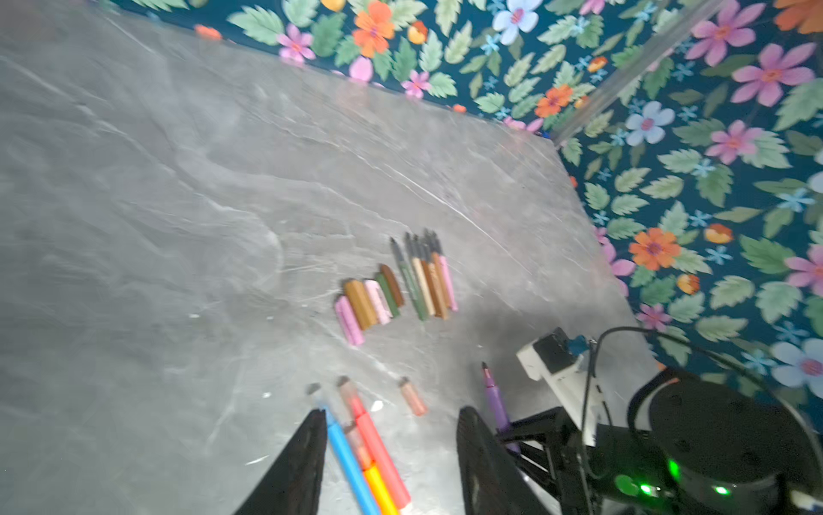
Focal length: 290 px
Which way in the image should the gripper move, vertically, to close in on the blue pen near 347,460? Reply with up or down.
down
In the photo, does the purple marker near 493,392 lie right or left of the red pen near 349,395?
right
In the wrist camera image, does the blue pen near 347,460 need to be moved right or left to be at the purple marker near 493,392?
right
